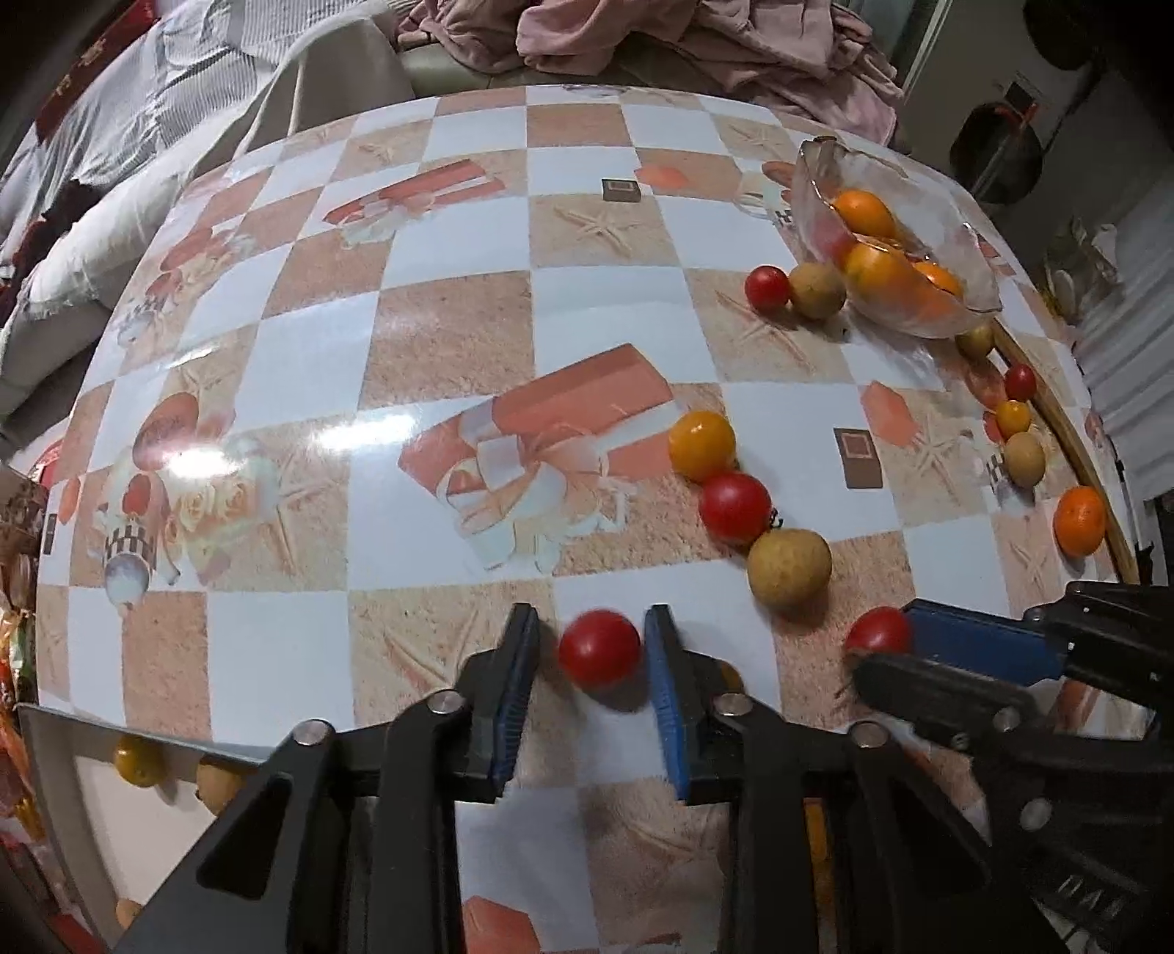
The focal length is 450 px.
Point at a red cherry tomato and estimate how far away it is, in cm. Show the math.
Position in the image: (601, 643)
Edge pixels: (561, 666), (635, 629)
Apparent size = sqrt((635 - 561)**2 + (666 - 629)**2) = 83 px
Actual size ~ 2.2 cm
Distance = focal length * actual size / apparent size = 450 * 2.2 / 83 = 11.9 cm
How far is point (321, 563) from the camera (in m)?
0.128
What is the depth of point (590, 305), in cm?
16.7
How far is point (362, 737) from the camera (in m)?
0.070
